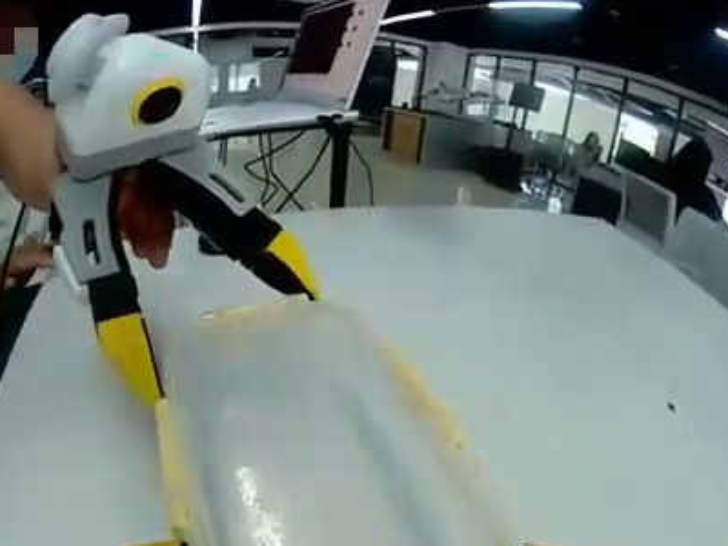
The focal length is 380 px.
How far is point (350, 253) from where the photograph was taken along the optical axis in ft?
1.506

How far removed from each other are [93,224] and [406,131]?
4993 mm

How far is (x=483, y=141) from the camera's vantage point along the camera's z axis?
4.844 metres

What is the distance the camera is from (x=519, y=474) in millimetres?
205

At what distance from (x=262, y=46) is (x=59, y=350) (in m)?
6.217

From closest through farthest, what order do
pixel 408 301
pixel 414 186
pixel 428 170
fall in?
pixel 408 301 < pixel 414 186 < pixel 428 170

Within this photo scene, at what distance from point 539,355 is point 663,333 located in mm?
259

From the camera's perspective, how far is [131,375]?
5.56 inches

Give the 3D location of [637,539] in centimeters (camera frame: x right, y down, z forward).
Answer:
(18.5, 15.7, 15.6)

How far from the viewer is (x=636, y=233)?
5.804ft

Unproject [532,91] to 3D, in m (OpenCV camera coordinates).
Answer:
(2.007, -2.316, 4.007)

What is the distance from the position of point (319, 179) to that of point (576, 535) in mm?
3305

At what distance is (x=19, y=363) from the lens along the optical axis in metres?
0.240

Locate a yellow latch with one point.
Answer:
[175,472]

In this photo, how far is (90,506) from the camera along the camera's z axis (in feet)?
0.484

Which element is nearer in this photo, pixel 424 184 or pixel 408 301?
pixel 408 301

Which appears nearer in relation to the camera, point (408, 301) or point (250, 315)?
point (250, 315)

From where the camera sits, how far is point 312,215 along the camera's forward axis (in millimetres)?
566
